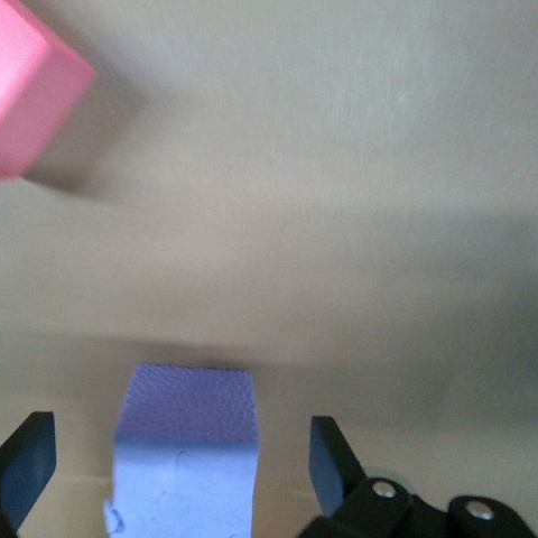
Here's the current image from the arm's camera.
Q: How much should the claw move across and up or down to aim at the lavender cube seen at (185, 448) in centimetres?
A: right: 0.0 cm, down: 0.7 cm
